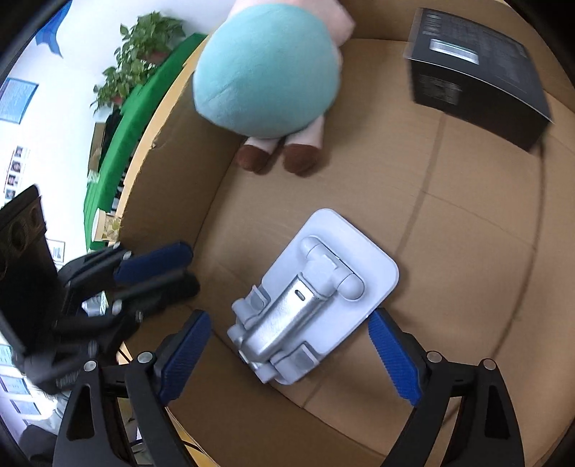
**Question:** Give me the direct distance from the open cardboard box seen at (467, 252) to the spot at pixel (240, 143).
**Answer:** 195mm.

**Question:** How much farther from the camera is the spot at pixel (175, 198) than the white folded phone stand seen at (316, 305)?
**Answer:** 57mm.

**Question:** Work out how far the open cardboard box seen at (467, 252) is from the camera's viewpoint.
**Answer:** 86mm.

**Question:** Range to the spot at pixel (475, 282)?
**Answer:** 82mm.

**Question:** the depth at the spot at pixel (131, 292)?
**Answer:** 91mm.

